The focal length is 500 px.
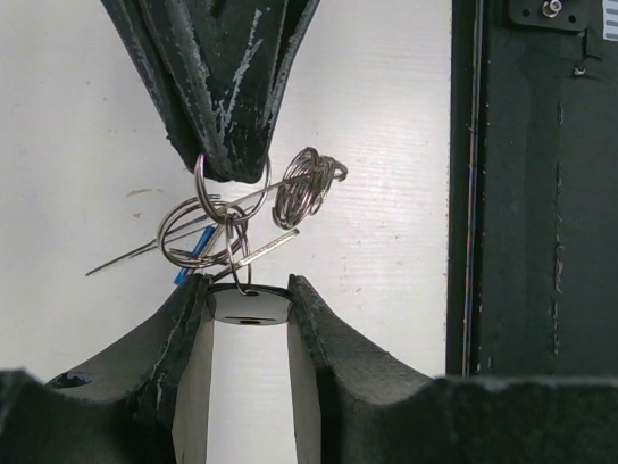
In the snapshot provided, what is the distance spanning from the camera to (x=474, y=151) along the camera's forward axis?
1.323 ft

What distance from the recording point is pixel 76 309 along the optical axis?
1.075 feet

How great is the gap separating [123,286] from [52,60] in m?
0.168

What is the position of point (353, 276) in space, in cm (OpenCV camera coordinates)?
(3.2, 3.3, 37.0)

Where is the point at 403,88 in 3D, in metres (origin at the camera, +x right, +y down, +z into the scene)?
(0.071, -0.110, 0.384)

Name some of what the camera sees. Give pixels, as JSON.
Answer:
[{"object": "keyring", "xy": [249, 305]}, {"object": "small metal ring", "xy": [228, 190]}, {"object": "rings", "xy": [191, 259]}]

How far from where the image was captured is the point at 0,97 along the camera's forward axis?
12.67 inches

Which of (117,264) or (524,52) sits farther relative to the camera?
(524,52)

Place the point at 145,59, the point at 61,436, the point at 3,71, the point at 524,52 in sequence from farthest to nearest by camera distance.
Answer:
1. the point at 524,52
2. the point at 3,71
3. the point at 145,59
4. the point at 61,436

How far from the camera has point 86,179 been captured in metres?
0.332

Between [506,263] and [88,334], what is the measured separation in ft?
1.034

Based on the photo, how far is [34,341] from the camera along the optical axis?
1.053 feet

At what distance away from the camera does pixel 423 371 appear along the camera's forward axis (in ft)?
1.240

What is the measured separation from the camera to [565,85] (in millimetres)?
412

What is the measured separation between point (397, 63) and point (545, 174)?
147 mm

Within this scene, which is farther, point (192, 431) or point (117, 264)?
point (117, 264)

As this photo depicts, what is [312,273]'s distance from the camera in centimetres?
36.4

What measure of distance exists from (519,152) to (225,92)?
1.168ft
